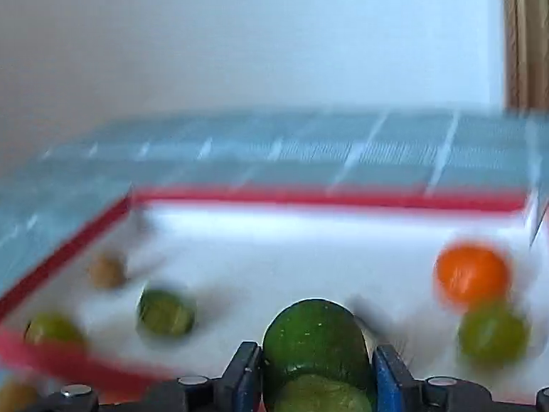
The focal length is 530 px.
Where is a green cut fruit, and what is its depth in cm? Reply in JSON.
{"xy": [165, 312], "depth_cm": 27.7}
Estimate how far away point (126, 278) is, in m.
0.35
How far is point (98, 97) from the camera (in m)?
0.95
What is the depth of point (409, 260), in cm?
33.4
